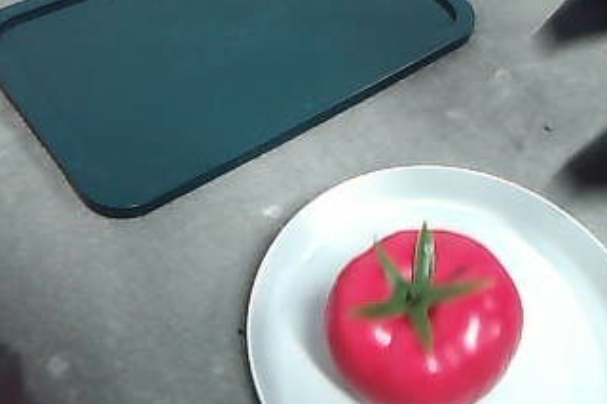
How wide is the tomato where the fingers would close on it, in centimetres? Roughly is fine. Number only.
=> 8
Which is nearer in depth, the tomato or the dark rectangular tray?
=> tomato
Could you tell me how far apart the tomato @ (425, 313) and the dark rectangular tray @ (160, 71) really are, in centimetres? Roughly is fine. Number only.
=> 22
